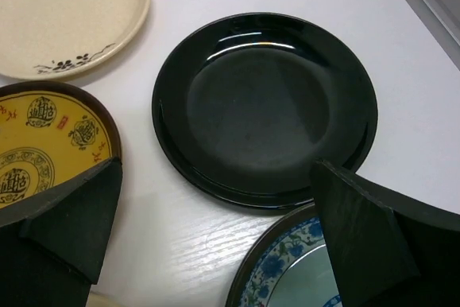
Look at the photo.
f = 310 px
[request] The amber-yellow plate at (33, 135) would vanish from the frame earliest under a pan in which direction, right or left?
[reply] right
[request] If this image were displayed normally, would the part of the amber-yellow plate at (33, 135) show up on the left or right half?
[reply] left
